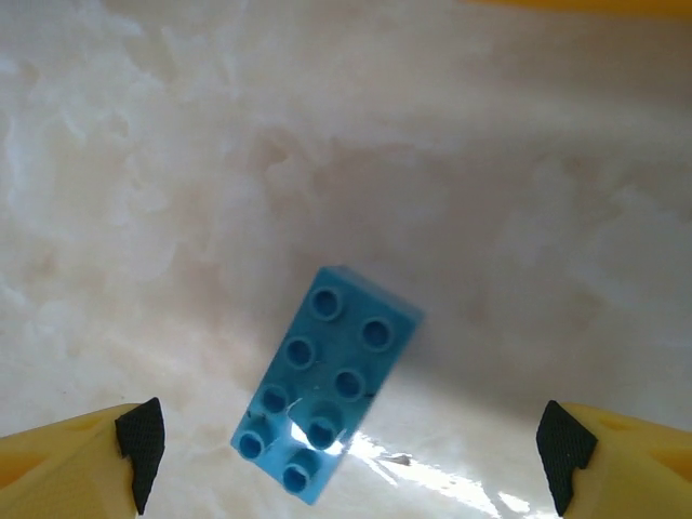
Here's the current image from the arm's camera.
What is the depth value of the table near (519, 216)?
(a) 123 mm (b) 219 mm (c) 390 mm
(a) 123 mm

distance camera the spot at pixel (23, 320)
(a) 334 mm (b) 182 mm (c) 99 mm (d) 54 mm
(b) 182 mm

So is the spot at pixel (628, 277) further from the camera than 50 mm, would you say?
(a) No (b) Yes
(b) Yes

From where this photo was taken, how far away is the spot at pixel (617, 455)?
(a) 40 mm (b) 24 mm (c) 113 mm (d) 67 mm
(d) 67 mm

